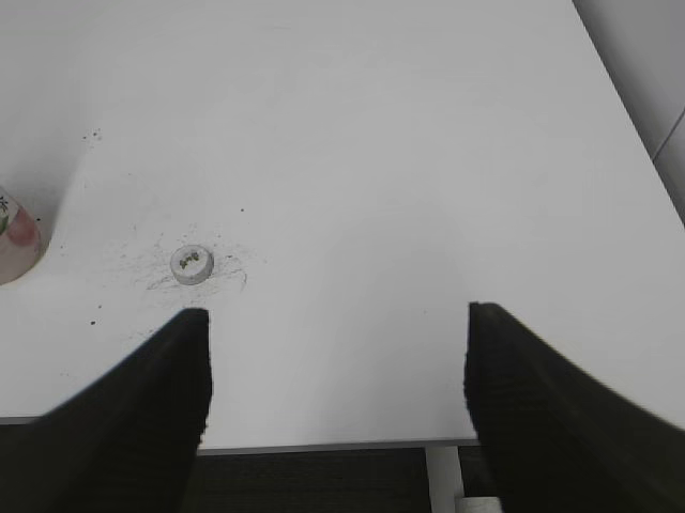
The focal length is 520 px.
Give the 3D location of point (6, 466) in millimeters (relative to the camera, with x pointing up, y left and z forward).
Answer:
(-28, 41, 64)

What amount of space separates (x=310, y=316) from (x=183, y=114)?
244 mm

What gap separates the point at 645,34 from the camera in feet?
1.63

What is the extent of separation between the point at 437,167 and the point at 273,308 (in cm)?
18.2

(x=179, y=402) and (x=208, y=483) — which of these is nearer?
(x=179, y=402)

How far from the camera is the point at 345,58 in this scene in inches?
20.82

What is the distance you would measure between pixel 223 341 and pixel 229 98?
248 millimetres

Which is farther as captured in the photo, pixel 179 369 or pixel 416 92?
pixel 416 92

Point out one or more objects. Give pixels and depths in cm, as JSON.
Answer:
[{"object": "white leg", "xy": [444, 475], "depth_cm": 110.2}]

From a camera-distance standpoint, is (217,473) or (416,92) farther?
(217,473)

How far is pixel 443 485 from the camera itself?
3.572 ft

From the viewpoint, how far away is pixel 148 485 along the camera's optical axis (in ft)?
0.28

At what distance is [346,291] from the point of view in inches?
14.83

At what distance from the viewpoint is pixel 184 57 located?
53.8 cm

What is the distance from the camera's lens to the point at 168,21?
573 millimetres

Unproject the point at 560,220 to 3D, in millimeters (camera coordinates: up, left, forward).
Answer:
(12, -166, 406)

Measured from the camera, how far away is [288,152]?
1.502ft

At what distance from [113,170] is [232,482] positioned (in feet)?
2.90
